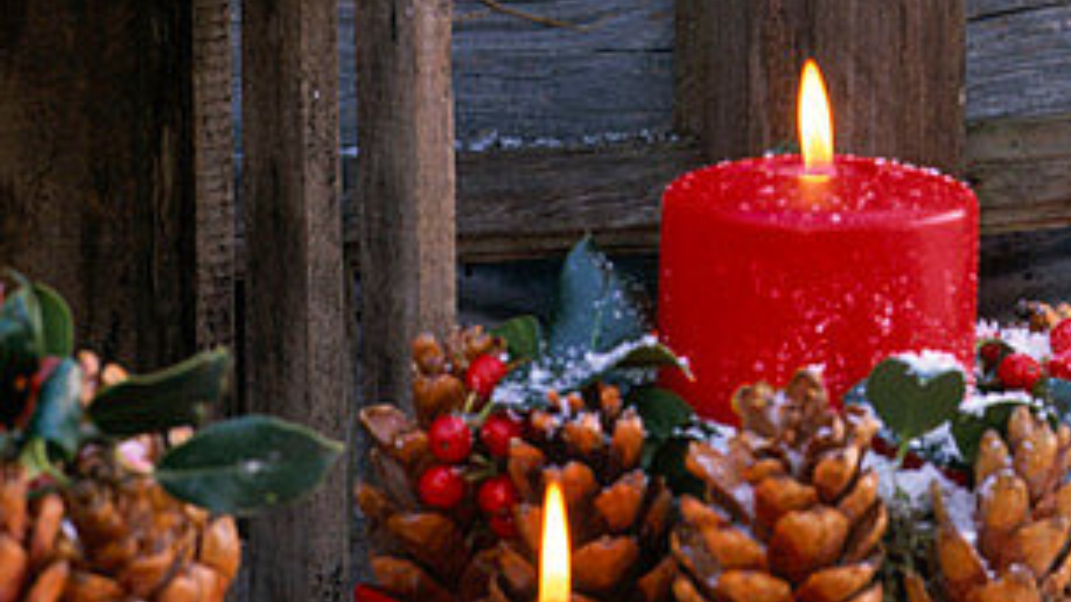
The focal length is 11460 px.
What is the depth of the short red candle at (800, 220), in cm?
301.6
